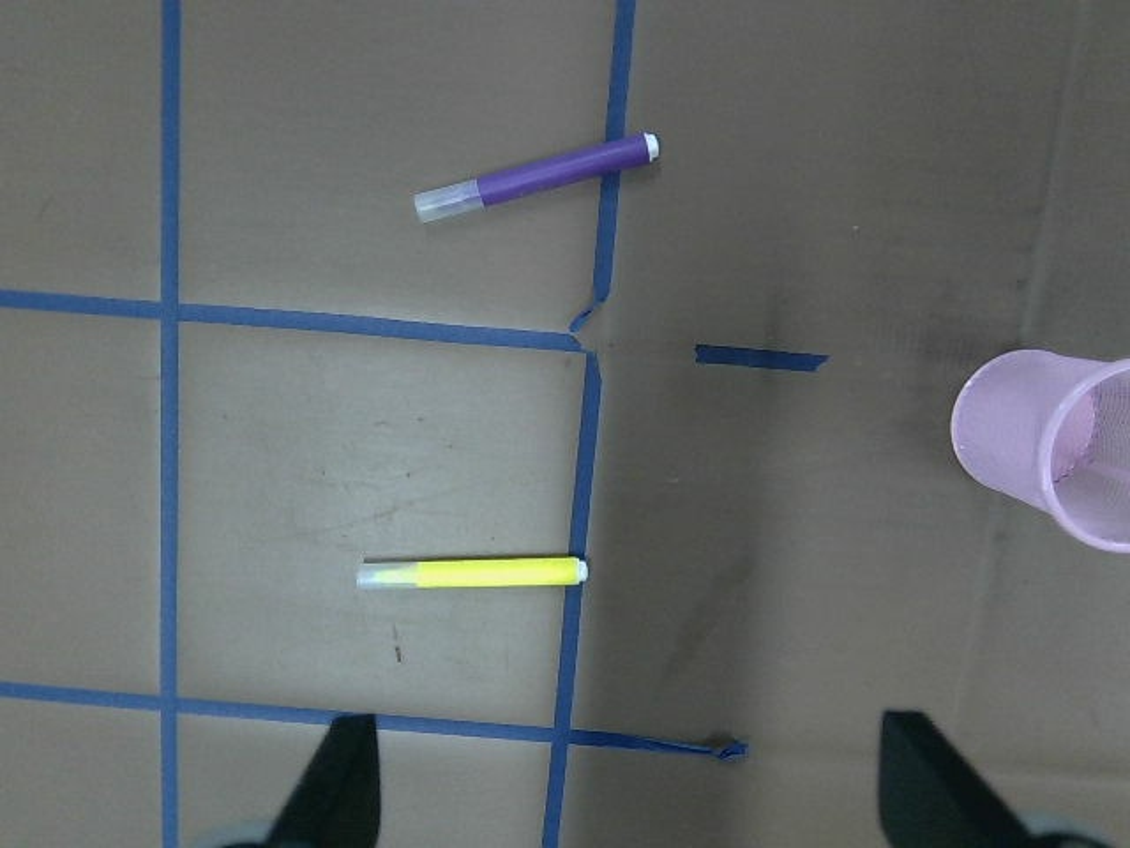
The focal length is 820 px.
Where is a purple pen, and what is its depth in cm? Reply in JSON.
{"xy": [535, 177], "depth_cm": 43.9}
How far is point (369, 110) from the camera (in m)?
0.442
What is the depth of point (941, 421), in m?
0.466
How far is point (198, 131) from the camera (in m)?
0.444
